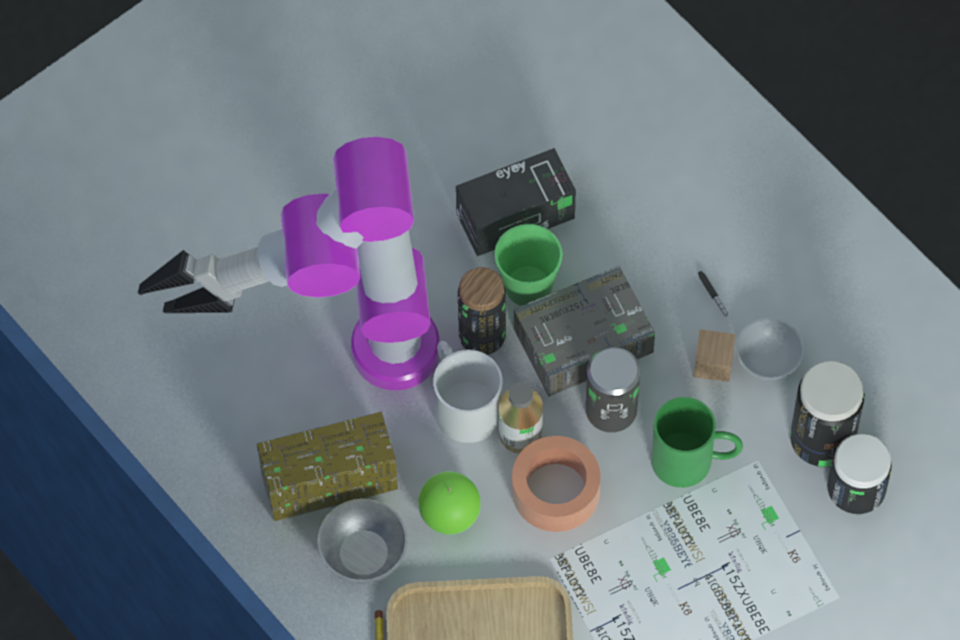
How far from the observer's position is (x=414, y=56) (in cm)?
472.5

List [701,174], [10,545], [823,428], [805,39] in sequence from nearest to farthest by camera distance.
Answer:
[823,428], [701,174], [10,545], [805,39]

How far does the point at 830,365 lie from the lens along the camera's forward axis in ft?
14.272

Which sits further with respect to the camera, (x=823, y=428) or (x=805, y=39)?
(x=805, y=39)

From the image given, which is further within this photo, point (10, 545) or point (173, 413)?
point (10, 545)

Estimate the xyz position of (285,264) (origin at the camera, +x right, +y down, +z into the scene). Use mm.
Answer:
(-229, -65, 4155)

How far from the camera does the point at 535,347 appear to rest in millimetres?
4466

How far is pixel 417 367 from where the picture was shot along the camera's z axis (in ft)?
14.705

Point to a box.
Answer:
(328,466)

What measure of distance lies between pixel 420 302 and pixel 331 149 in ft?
1.298

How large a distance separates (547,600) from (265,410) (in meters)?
0.443

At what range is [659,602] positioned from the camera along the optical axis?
4375 mm

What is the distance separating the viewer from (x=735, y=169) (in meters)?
4.645

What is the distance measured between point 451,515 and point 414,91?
0.646 meters

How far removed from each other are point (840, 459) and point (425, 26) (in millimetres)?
862

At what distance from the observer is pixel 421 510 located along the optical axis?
14.375ft

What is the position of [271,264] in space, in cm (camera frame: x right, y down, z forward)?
(-24.7, -6.6, 417.2)

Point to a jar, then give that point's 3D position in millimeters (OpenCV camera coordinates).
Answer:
(859,474), at (468, 191, 4347)

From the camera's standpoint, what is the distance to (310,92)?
15.426ft
